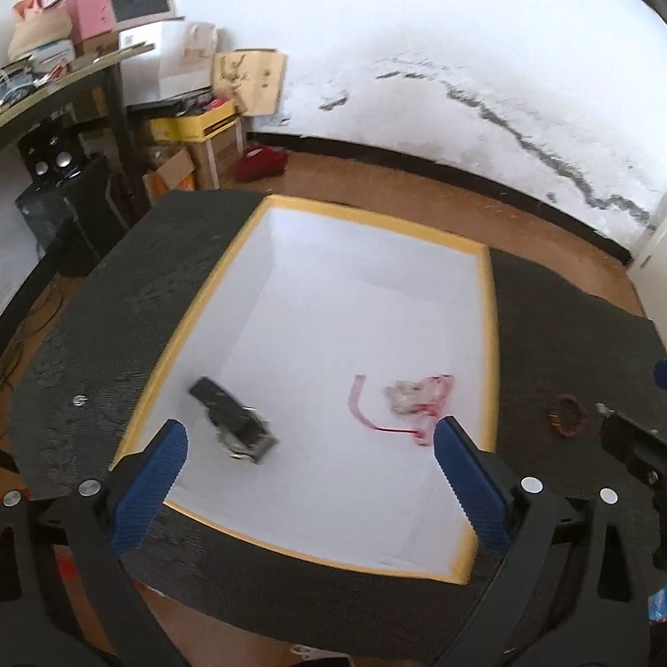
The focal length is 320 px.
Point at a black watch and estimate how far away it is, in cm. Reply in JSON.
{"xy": [234, 416], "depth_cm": 23.6}
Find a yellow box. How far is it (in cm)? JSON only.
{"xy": [491, 334], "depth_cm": 22.9}
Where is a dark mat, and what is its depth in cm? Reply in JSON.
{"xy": [111, 308], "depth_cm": 36.6}
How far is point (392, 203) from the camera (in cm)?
125.8
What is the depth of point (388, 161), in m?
1.399
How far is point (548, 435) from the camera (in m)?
0.281
